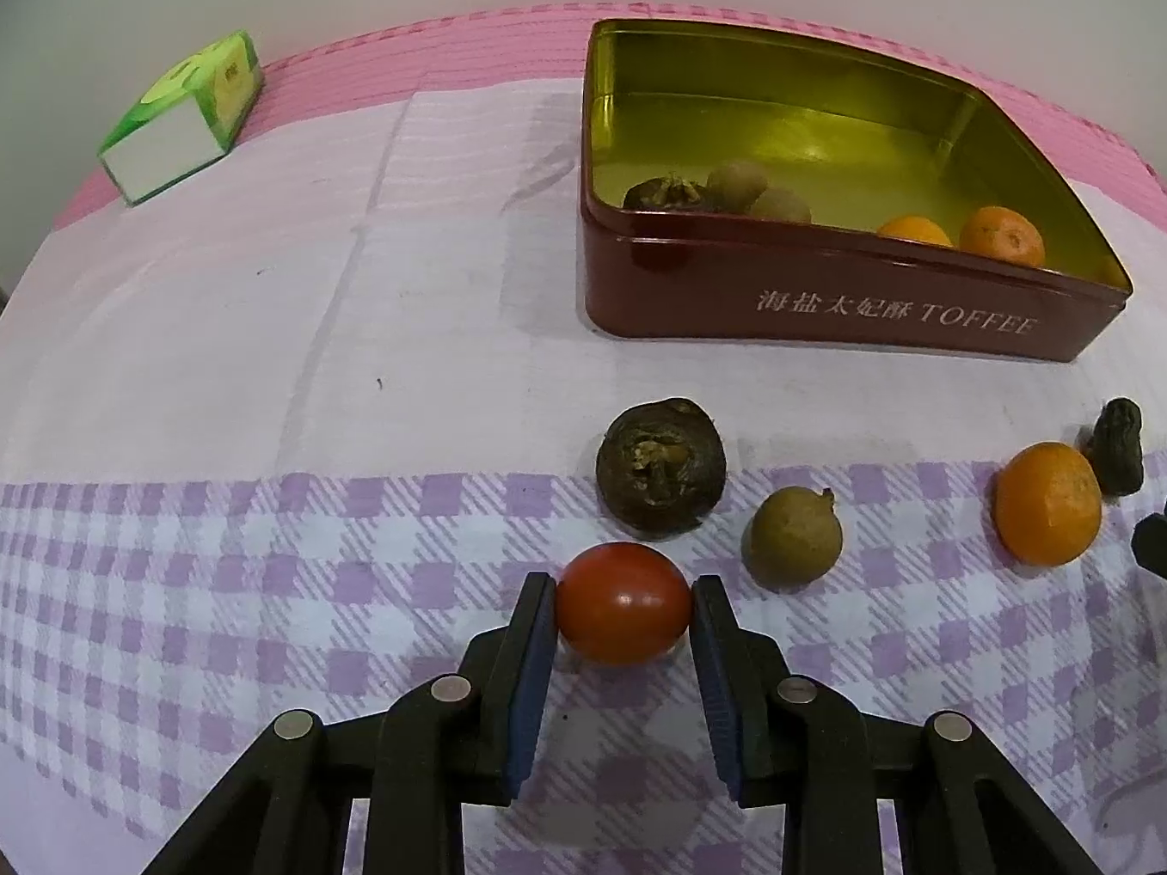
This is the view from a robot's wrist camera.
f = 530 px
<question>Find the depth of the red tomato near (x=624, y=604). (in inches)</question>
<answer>Estimated at 4.1 in.</answer>
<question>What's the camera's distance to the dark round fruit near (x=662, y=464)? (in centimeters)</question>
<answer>Around 13.1 cm.</answer>
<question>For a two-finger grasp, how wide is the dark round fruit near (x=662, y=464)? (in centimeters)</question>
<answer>3.4 cm</answer>
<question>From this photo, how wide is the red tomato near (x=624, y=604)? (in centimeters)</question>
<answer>Close to 2.9 cm.</answer>
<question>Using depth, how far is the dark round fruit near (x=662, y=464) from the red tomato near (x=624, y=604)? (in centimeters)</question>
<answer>Approximately 3.9 cm.</answer>
